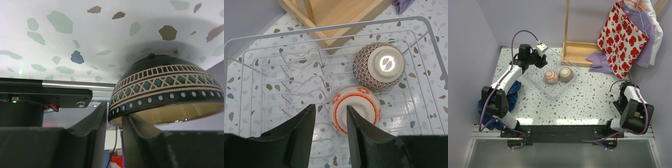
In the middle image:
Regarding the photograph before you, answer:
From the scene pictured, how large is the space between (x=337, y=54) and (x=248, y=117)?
0.914 ft

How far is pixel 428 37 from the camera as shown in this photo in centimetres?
38.1

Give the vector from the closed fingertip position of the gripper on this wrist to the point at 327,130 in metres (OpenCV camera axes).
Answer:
(-0.019, 0.086, 0.179)

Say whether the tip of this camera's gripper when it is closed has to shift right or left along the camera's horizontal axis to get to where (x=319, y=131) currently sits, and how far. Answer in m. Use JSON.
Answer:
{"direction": "left", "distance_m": 0.036}

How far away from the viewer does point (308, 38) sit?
389mm

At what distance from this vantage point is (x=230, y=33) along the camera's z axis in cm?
35.8

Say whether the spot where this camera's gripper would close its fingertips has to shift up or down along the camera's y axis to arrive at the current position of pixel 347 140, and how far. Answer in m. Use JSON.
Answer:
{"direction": "down", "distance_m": 0.105}

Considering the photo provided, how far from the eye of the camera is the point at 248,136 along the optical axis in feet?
1.030

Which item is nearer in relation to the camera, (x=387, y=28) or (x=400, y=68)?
(x=400, y=68)

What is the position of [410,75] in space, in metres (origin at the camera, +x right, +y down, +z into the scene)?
(0.188, -0.025, 0.355)

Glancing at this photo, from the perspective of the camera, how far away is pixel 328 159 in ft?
1.023

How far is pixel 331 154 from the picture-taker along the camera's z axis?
0.313 m

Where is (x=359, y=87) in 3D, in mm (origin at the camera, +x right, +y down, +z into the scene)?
(43, 6, 273)

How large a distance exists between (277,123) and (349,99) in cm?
20.1

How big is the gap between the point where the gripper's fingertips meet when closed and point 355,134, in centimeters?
6.9

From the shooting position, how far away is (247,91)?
0.356m

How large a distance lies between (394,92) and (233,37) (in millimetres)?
456

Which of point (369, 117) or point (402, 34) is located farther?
point (402, 34)

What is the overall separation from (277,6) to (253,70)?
0.208 m

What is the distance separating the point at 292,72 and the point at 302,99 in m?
0.079

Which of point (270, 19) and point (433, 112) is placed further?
point (270, 19)

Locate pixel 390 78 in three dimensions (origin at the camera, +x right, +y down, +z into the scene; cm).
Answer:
(10.2, -1.3, 26.8)

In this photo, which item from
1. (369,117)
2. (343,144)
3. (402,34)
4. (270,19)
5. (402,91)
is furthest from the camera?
(270,19)

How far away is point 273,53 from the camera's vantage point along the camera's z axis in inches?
15.01

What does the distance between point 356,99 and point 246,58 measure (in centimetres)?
33.4

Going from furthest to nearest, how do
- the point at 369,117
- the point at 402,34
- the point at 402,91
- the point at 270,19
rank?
the point at 270,19, the point at 402,34, the point at 402,91, the point at 369,117

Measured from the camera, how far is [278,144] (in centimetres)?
5.5
